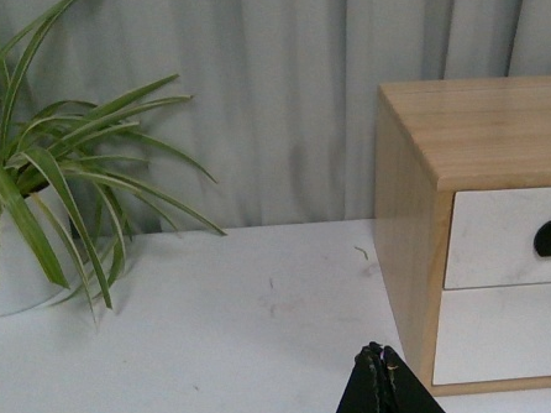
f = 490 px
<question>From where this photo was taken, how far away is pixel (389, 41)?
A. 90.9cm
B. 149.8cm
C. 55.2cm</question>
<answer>C</answer>
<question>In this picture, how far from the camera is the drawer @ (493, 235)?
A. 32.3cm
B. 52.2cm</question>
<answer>A</answer>
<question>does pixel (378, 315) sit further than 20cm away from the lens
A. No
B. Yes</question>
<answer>B</answer>
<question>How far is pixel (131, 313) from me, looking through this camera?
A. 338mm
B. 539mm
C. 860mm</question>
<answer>B</answer>
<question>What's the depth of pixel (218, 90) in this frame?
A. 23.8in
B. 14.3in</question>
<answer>A</answer>
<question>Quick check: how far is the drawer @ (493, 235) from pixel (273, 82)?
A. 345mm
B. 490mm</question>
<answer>A</answer>
